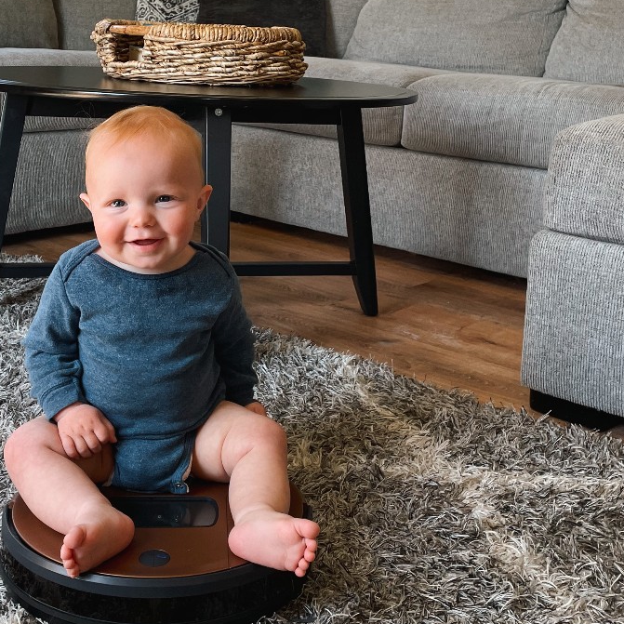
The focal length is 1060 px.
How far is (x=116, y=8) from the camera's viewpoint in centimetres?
347

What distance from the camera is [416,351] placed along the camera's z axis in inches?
80.2

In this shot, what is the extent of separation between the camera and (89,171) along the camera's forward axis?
114cm

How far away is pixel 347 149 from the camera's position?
6.82 feet

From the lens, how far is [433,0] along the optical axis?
3232 mm

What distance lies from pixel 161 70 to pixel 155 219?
2.87 ft

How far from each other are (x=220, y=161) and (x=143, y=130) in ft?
2.43

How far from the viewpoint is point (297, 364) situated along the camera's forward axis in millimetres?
1843

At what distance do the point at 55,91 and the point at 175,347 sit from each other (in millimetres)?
742

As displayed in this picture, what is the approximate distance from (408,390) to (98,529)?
85 cm

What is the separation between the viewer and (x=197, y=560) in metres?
1.03

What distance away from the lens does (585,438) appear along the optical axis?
1.58m

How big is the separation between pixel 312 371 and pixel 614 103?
1063 millimetres

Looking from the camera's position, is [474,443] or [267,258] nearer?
[474,443]

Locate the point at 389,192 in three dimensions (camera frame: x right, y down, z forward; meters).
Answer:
(0.20, -0.30, 2.71)

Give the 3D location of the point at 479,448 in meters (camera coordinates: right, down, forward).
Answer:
(0.24, 0.20, 1.53)

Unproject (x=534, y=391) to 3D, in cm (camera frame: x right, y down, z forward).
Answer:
(37, 13, 177)

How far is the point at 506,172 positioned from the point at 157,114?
1.48 m

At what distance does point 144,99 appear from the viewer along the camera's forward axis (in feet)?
5.67

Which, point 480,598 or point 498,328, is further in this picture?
point 498,328

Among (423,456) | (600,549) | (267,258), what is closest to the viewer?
(600,549)

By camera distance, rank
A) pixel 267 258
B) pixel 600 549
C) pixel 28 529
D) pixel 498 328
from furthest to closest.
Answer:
1. pixel 267 258
2. pixel 498 328
3. pixel 600 549
4. pixel 28 529

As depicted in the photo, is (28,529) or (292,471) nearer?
(28,529)
